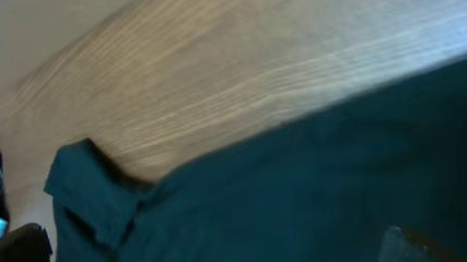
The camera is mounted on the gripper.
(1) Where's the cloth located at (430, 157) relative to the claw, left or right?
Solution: right
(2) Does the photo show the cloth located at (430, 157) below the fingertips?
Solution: no
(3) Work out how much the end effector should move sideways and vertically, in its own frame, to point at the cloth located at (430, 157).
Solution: right 5.4 in, down 1.9 in
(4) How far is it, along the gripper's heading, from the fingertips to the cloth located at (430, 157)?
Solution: approximately 4.8 in
